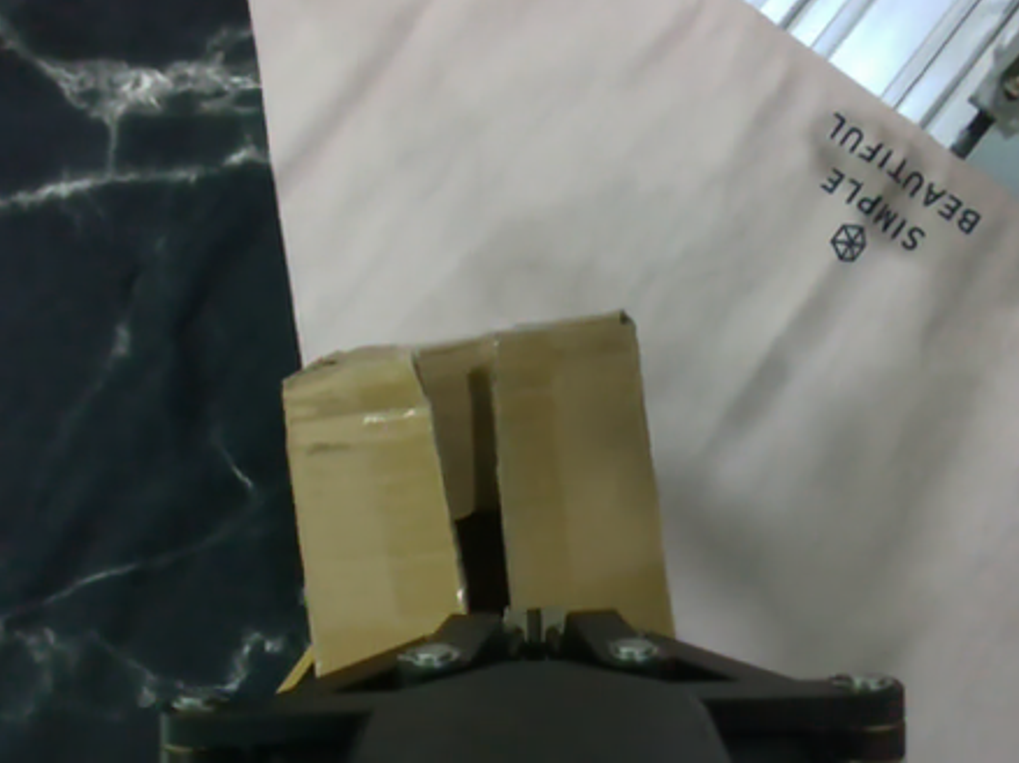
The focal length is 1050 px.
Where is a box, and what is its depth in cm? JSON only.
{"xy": [477, 492], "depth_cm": 33.9}
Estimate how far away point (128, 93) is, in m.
0.471
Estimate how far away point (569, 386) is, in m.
0.340
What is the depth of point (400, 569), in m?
0.314
